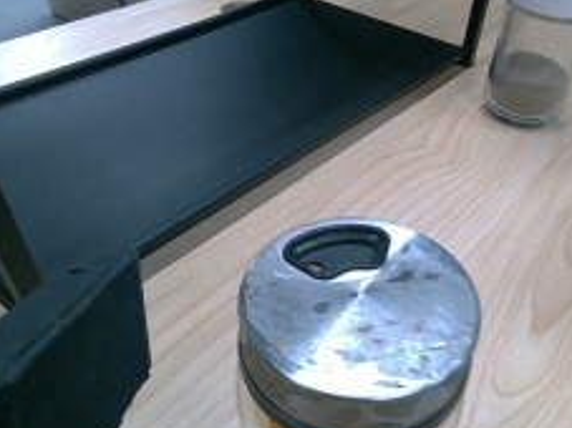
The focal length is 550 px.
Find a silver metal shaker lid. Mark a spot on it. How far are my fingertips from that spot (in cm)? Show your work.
Where the fingertips would meet: pixel (374, 276), depth: about 11.4 cm
Silver metal shaker lid: pixel (359, 303), depth: about 13.1 cm
Ahead = object depth - fingertip depth = 13.1 - 11.4 = 1.7 cm
Right of the fingertips: about -0.2 cm
Down from the fingertips: about 0.8 cm
Distance = sqrt(ahead^2 + right^2 + down^2) = sqrt(1.7^2 + (-0.2)^2 + 0.8^2) = 1.9 cm
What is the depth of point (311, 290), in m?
0.133
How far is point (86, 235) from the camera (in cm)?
28.8
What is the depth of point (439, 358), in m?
0.121
